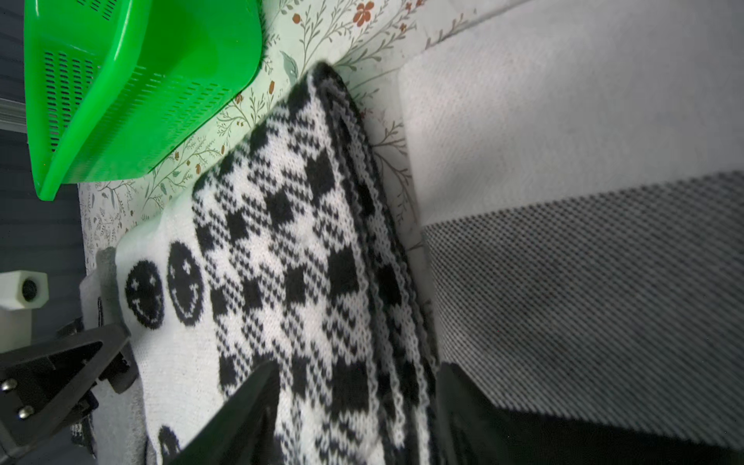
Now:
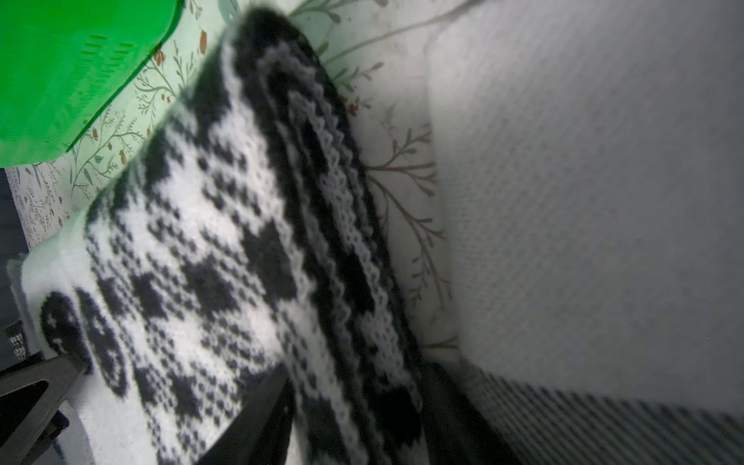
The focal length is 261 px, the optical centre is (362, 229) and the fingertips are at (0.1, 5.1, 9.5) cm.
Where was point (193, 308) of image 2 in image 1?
[267, 225]
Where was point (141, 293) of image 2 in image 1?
[232, 225]
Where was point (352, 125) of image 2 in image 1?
[363, 123]
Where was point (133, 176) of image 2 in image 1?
[239, 152]
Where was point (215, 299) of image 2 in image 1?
[281, 213]
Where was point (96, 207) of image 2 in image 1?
[203, 180]
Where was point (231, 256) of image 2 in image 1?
[297, 180]
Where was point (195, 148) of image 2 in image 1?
[286, 124]
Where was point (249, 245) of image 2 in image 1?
[308, 174]
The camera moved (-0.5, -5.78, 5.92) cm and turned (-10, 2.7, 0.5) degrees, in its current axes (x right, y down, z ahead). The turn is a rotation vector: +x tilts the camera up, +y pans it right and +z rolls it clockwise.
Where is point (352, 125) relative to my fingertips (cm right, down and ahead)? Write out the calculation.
Match in image 1: (363, 123)
Lens distortion: small, but non-square pixels can throw off triangulation
Depth ≈ 10.1 cm
Right of the camera ≈ -0.4 cm
Down from the camera ≈ -3.7 cm
Offset = (right, down, depth) - fingertips = (-0.4, -3.7, 10.1) - (0.1, 5.1, 9.5) = (-0.5, -8.8, 0.6) cm
Between the fingers? no
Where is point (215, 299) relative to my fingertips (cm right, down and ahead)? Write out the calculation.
Match in image 1: (281, 213)
Lens distortion: small
Without the rotation = (281, 213) rotated by (10, -2.7, -0.5) degrees = (265, 166)
Parallax in y = 166 - 299 = -133 px
Pixels from centre = 166 - 229 = -63 px
Depth = (focal length * move down - pixels from centre * move ahead) / parallax = (261 * (-5.78) - (-63) * 5.92) / (-133) = (-1508.58 - (-372.96)) / (-133) = -1135.62 / (-133) = 8.5 cm
Right of the camera = (x - centre x) * depth / focal length = (215 - 362) * 8.5 / 261 = -4.8 cm
Down from the camera = (y - centre y) * depth / focal length = (299 - 229) * 8.5 / 261 = 2.3 cm
Offset = (right, down, depth) - fingertips = (-4.8, 2.3, 8.5) - (0.1, 5.1, 9.5) = (-4.9, -2.8, -1.0) cm
Between the fingers? no
